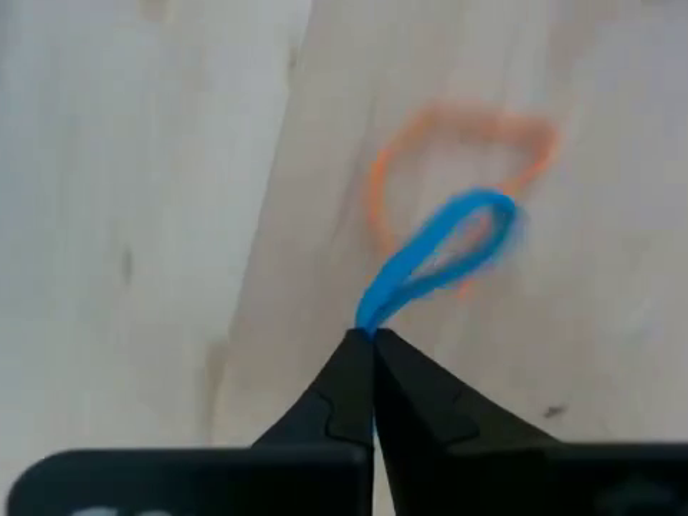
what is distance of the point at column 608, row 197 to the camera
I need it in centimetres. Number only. 15.7
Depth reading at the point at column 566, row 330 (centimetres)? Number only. 15.5
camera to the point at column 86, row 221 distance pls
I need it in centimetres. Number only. 15.0
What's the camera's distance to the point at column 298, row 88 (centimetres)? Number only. 15.5
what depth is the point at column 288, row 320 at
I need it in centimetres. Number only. 15.1
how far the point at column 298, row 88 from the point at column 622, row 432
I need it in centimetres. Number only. 15.6
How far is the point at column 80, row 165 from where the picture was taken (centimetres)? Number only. 15.1
